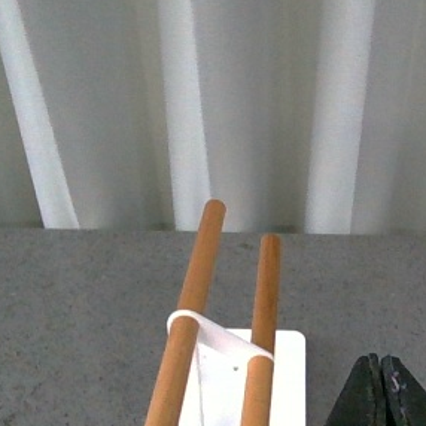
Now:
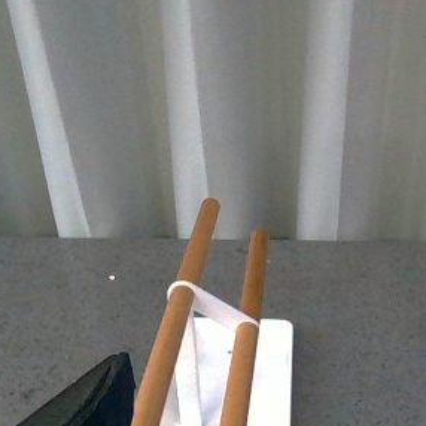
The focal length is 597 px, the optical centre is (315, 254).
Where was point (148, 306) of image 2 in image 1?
[143, 311]
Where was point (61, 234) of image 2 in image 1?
[47, 225]
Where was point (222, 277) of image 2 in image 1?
[225, 278]
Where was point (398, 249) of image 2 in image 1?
[416, 246]
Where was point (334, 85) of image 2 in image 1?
[353, 66]
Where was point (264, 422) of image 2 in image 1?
out of view
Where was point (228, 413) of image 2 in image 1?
out of view
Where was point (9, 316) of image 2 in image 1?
out of view
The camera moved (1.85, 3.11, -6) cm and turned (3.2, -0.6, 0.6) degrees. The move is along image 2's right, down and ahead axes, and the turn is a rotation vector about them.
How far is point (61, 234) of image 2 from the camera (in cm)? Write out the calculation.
In image 1: (47, 225)
Lens distortion: small
Without the rotation = (47, 225) rotated by (-3.2, 0.6, -0.6) degrees = (55, 261)
Shift in y = 261 - 234 = 27 px
Pixels from centre = 261 - 254 = 7 px
Depth = (focal length * move down - pixels from centre * move ahead) / shift = (597 * 3.11 - 7 * (-6)) / 27 = (1856.67 - (-42)) / 27 = 1898.67 / 27 = 70.3 cm
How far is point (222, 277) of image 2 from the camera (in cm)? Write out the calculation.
In image 1: (225, 278)
Lens distortion: small
Without the rotation = (225, 278) rotated by (-3.2, 0.6, -0.6) degrees = (231, 312)
Shift in y = 312 - 277 = 35 px
Pixels from centre = 312 - 254 = 58 px
Depth = (focal length * move down - pixels from centre * move ahead) / shift = (597 * 3.11 - 58 * (-6)) / 35 = (1856.67 - (-348)) / 35 = 2204.67 / 35 = 63.0 cm
